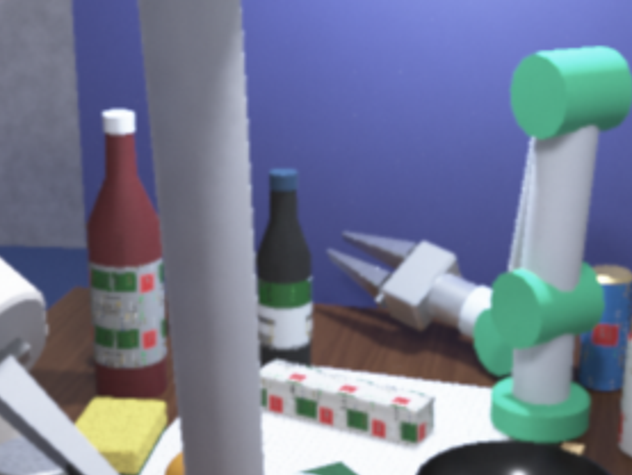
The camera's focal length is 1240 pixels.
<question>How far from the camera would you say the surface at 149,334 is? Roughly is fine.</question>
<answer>Roughly 4 ft.</answer>
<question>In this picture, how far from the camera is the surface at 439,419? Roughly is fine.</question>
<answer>About 4 ft from the camera.</answer>
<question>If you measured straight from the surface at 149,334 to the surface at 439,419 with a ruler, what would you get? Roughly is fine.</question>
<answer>roughly 1 ft</answer>
